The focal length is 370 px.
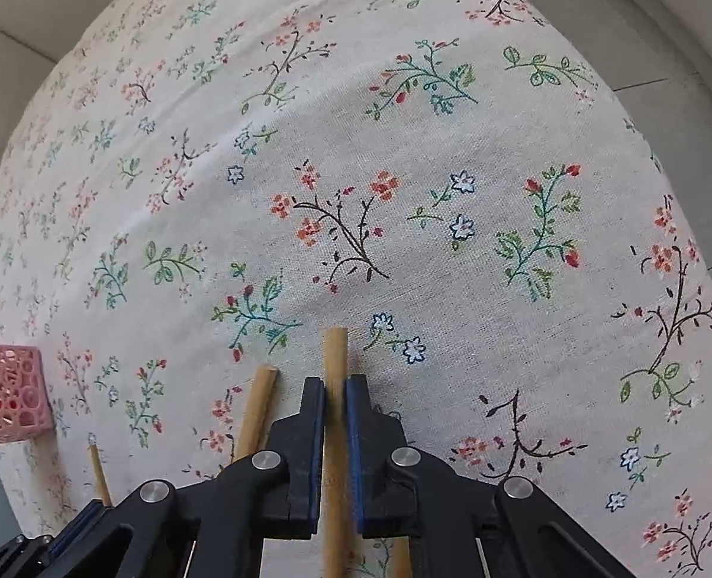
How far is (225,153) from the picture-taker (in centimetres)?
16.5

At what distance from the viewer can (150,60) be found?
0.215m

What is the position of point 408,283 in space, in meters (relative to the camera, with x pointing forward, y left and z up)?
(0.130, -0.019, 0.002)

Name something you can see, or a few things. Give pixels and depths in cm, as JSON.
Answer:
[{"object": "thicker wooden handle", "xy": [335, 358], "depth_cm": 12.7}]

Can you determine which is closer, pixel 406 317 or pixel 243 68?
pixel 406 317

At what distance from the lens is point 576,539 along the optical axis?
4.7 centimetres

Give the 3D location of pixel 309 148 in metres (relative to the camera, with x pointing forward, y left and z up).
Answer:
(0.150, 0.020, 0.061)

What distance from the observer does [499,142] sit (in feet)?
0.410

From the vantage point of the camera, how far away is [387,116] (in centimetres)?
14.0

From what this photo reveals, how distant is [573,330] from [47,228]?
0.372 metres

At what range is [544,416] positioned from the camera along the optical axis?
110mm

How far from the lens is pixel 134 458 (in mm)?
161

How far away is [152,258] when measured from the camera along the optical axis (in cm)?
17.2

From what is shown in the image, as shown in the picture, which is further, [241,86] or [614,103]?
[241,86]

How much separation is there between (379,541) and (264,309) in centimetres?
10.8

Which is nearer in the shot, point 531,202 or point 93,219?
point 531,202

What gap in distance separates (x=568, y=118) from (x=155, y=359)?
0.220m

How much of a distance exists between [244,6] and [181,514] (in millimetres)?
281
